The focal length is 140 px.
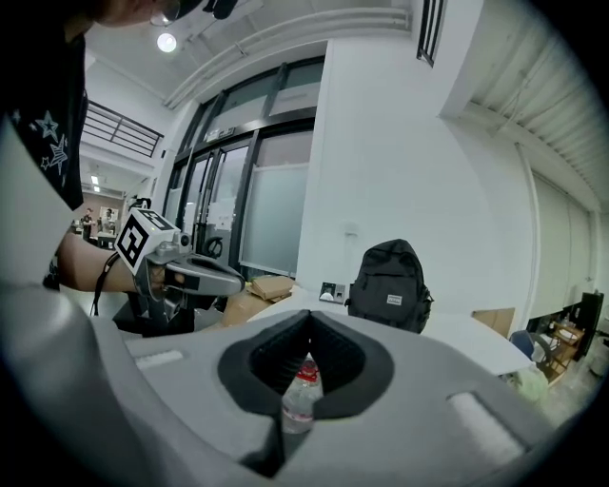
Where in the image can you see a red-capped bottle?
[300, 385]

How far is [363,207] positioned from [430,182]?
0.59 meters

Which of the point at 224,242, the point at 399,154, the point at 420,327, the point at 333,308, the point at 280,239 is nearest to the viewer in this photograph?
the point at 420,327

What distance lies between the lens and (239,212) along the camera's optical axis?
168.0 cm

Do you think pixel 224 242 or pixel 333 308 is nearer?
pixel 333 308

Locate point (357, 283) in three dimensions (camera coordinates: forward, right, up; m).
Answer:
(0.547, 0.207, -0.173)

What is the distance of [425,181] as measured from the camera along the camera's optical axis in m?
0.86

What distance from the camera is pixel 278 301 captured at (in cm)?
86.4

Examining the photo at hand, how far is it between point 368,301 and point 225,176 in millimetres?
2384

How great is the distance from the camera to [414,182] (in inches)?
34.94

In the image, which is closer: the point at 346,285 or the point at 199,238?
the point at 346,285

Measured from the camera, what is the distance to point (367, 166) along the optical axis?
1003mm

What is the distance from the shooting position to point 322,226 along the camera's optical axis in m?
1.09

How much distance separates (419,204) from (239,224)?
184.1 cm

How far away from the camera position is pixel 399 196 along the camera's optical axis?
923 millimetres

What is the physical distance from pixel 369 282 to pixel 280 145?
1.96 meters

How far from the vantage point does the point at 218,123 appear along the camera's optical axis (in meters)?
2.29

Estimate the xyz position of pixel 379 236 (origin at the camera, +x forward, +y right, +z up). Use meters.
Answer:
(0.958, 0.522, 0.033)
